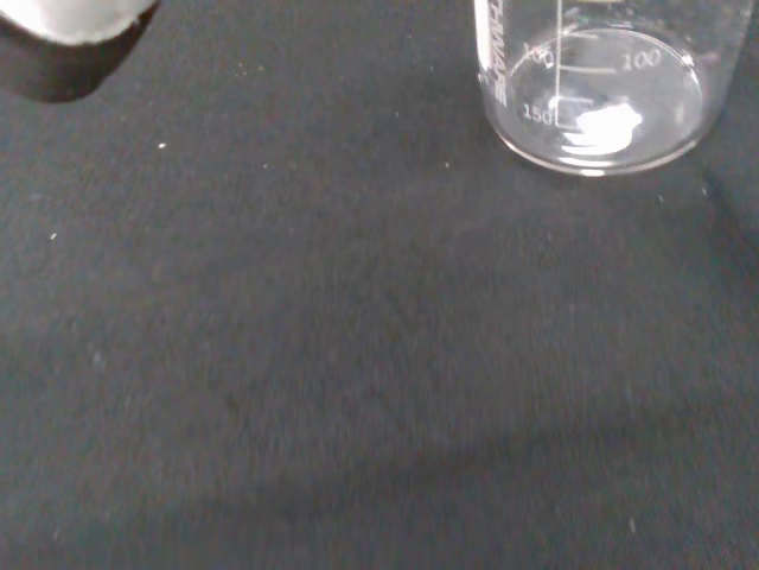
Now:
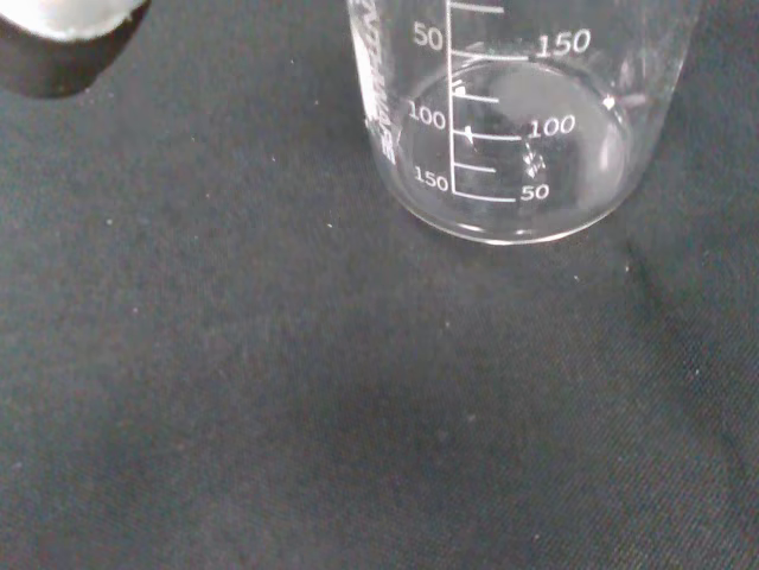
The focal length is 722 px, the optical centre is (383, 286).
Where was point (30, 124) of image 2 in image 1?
[193, 91]
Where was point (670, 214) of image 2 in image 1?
[743, 148]
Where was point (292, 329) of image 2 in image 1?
[418, 243]
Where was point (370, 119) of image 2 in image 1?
[485, 70]
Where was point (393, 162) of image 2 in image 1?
[504, 103]
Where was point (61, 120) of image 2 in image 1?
[218, 88]
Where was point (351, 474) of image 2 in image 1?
[473, 348]
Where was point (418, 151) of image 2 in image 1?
[527, 90]
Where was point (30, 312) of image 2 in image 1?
[205, 233]
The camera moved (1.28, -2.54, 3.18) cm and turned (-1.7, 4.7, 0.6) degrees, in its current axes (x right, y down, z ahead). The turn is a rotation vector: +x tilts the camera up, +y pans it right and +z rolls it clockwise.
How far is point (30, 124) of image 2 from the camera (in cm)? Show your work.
Match in image 1: (193, 91)
Lens distortion: small
With the camera's turn undone = (193, 91) rotated by (1.7, -4.7, -0.6) degrees = (124, 65)
Parallax in x = 124 - 30 = 94 px
Pixels from centre = 124 - 383 = -259 px
Depth = (focal length · move right - pixels from centre · move ahead) / parallax = (722 · 1.28 - (-259) · 3.18) / 94 = (924.16 - (-823.62)) / 94 = 1747.78 / 94 = 18.6 cm
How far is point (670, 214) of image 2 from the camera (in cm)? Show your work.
Match in image 1: (743, 148)
Lens distortion: small
With the camera's turn undone = (743, 148) rotated by (1.7, -4.7, -0.6) degrees = (672, 128)
Parallax in y = 128 - 214 = -86 px
Pixels from centre = 128 - 286 = -158 px
Depth = (focal length · move down - pixels from centre · move ahead) / parallax = (722 · (-2.54) - (-158) · 3.18) / (-86) = (-1833.88 - (-502.44)) / (-86) = -1331.44 / (-86) = 15.5 cm
